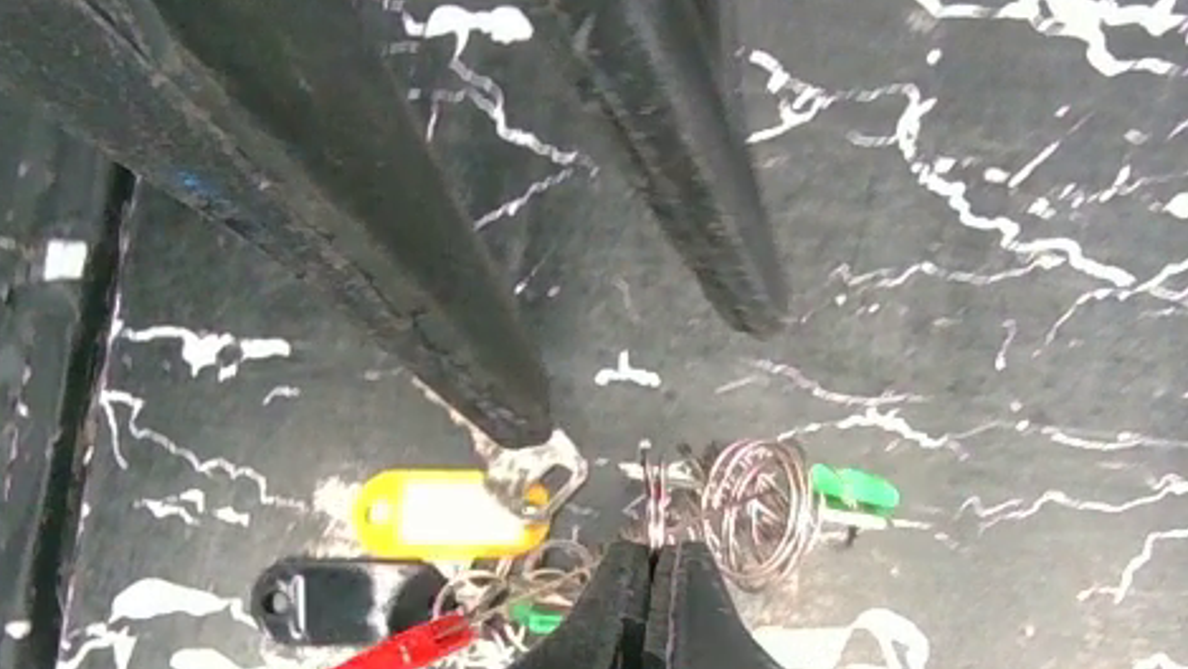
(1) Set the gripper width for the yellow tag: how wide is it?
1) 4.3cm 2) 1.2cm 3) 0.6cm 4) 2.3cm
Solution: 4
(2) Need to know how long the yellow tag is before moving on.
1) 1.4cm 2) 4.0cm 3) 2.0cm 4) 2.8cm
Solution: 2
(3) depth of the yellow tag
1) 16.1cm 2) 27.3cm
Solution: 2
